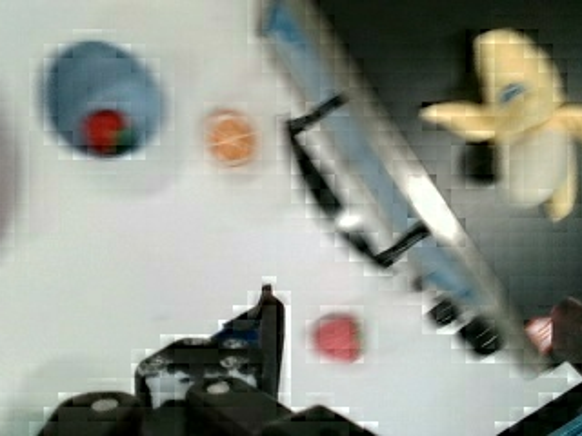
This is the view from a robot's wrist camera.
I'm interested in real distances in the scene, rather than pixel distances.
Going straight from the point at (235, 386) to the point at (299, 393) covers 47.9 cm.
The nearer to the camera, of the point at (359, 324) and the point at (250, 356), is the point at (250, 356).
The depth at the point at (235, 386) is 10.3 cm.
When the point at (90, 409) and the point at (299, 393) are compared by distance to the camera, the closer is the point at (90, 409).
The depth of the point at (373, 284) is 56.4 cm.
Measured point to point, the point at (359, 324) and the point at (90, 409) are 48.3 cm apart.
